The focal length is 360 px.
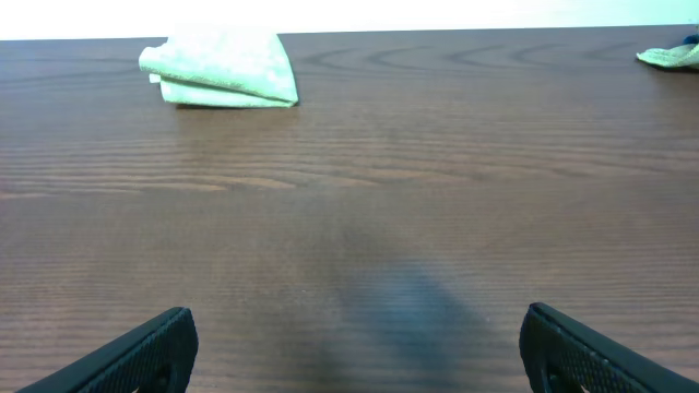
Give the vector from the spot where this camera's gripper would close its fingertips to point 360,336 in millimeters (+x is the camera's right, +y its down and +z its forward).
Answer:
(7, 55, 130)

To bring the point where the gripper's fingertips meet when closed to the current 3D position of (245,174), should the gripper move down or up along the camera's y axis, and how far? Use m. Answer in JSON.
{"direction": "up", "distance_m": 0.055}

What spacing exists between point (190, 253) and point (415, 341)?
0.18 meters

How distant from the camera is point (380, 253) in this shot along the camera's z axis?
0.884 ft

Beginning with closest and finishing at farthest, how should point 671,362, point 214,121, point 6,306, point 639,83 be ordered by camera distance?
point 671,362, point 6,306, point 214,121, point 639,83

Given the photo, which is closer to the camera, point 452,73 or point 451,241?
point 451,241

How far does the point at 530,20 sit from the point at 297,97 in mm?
433

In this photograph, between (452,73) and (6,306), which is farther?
(452,73)

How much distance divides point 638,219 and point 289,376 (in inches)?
11.71

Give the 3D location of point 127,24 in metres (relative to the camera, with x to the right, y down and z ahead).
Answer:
(-0.361, -0.277, 0.563)

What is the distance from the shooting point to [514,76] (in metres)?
0.46

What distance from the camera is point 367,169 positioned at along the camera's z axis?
33.5 centimetres

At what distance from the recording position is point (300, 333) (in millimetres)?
227

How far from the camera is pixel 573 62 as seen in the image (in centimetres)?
48.7

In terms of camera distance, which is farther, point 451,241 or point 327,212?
point 327,212

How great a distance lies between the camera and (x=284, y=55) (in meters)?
0.42

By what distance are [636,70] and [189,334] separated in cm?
60.3

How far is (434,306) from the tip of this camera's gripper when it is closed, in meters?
0.16

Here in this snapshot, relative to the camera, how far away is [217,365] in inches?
8.43

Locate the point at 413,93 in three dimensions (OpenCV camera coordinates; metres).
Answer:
(0.075, -0.127, 0.432)

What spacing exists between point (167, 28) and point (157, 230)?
43.5cm

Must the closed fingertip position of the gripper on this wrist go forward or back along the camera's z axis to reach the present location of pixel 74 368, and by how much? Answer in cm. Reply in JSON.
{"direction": "back", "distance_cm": 3.1}

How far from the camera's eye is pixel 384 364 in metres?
0.21

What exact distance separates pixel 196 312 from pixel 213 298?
0.045ft

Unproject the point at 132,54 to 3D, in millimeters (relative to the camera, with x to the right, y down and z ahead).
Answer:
(-325, -212, 520)

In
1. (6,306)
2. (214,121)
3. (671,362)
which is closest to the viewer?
(671,362)

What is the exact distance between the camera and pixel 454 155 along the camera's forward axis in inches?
13.70
